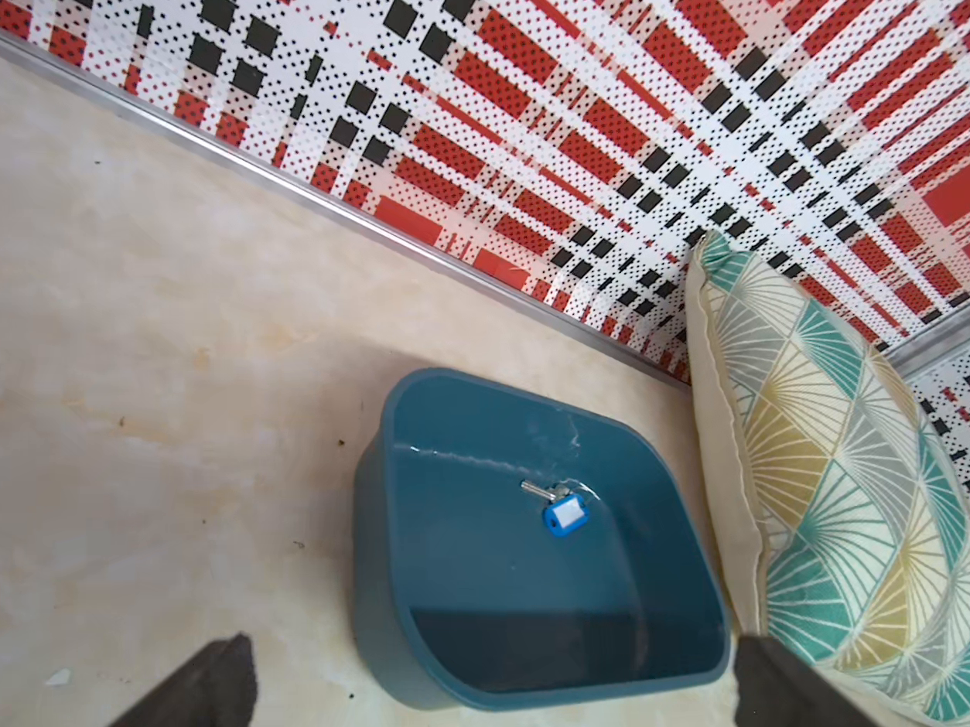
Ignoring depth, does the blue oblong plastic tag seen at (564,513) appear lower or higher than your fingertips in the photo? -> higher
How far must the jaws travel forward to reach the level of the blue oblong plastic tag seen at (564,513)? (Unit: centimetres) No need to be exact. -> about 24 centimetres
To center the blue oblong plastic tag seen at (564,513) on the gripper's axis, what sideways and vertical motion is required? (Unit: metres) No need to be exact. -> right by 0.06 metres and down by 0.18 metres
